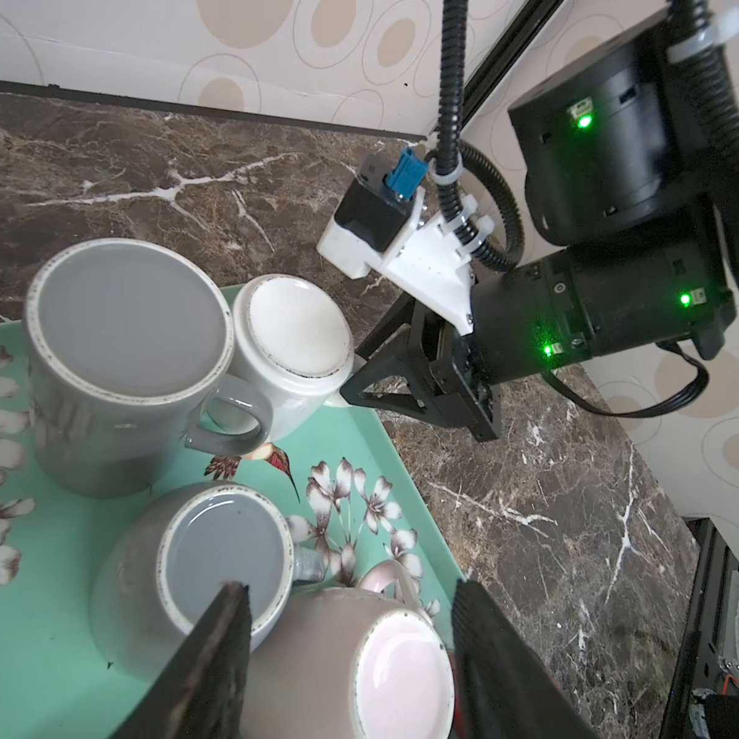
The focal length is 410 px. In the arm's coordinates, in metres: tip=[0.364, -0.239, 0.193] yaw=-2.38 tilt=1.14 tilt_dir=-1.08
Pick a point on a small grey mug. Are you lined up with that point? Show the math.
Small grey mug: pixel (212, 561)
Spot straight below the gripper: (185, 642)
Gap right in the picture ≈ -0.016 m, after correcting for the viewing angle (in raw pixels, the point is right of the landing spot)
Gap up in the picture ≈ 0.019 m
Picture right, in the arm's axes = (cos(yaw), sin(yaw)) = (cos(-2.38), sin(-2.38)) = (-0.724, -0.690)
Picture up, in the arm's axes = (-sin(yaw), cos(yaw)) = (0.690, -0.724)
Move = gap right · picture right + gap up · picture up = -0.016 · (-0.724, -0.690) + 0.019 · (0.690, -0.724) = (0.025, -0.003) m
New position = tip + move = (0.364, -0.239) + (0.025, -0.003) = (0.389, -0.242) m
Distance to move = √(0.025² + (-0.003)²) = 0.025 m
Lined up (within 0.02 m)? 0.025 ≥ 0.02, so no
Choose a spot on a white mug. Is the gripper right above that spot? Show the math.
White mug: pixel (297, 334)
Spot straight below the gripper: (185, 642)
Gap right in the picture ≈ 0.016 m
Gap up in the picture ≈ 0.145 m
Picture right, in the arm's axes = (cos(yaw), sin(yaw)) = (cos(-2.38), sin(-2.38)) = (-0.724, -0.690)
Picture up, in the arm's axes = (-sin(yaw), cos(yaw)) = (0.690, -0.724)
Move = gap right · picture right + gap up · picture up = 0.016 · (-0.724, -0.690) + 0.145 · (0.690, -0.724) = (0.088, -0.116) m
New position = tip + move = (0.364, -0.239) + (0.088, -0.116) = (0.452, -0.355) m
Distance to move = √(0.088² + (-0.116)²) = 0.146 m
Lined up (within 0.02 m)? 0.146 ≥ 0.02, so no
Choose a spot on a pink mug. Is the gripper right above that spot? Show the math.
Pink mug: pixel (362, 666)
Spot straight below the gripper: (185, 642)
Gap right in the picture ≈ 0.048 m
Gap up in the picture ≈ -0.011 m
Picture right, in the arm's axes = (cos(yaw), sin(yaw)) = (cos(-2.38), sin(-2.38)) = (-0.724, -0.690)
Picture up, in the arm's axes = (-sin(yaw), cos(yaw)) = (0.690, -0.724)
Move = gap right · picture right + gap up · picture up = 0.048 · (-0.724, -0.690) + (-0.011) · (0.690, -0.724) = (-0.042, -0.025) m
New position = tip + move = (0.364, -0.239) + (-0.042, -0.025) = (0.322, -0.264) m
Distance to move = √((-0.042)² + (-0.025)²) = 0.049 m
Lined up (within 0.02 m)? 0.049 ≥ 0.02, so no
